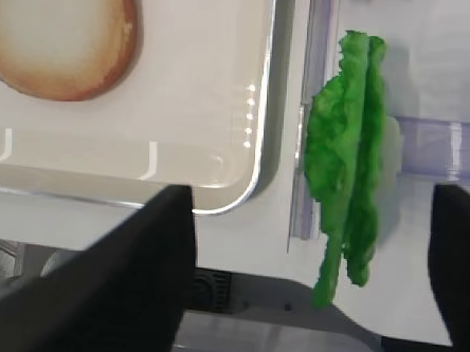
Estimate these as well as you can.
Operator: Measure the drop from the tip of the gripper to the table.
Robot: About 18.2 cm
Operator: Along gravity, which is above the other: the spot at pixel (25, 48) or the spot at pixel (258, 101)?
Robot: The spot at pixel (25, 48)
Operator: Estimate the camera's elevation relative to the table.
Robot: About 30.4 cm
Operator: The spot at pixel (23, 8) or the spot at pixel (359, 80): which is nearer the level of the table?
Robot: The spot at pixel (23, 8)
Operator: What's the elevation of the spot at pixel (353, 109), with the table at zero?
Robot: About 11.9 cm
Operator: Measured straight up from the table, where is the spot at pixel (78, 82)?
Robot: About 2.0 cm
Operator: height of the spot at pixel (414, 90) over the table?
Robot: About 0.0 cm
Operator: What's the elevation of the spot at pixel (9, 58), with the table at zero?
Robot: About 2.3 cm
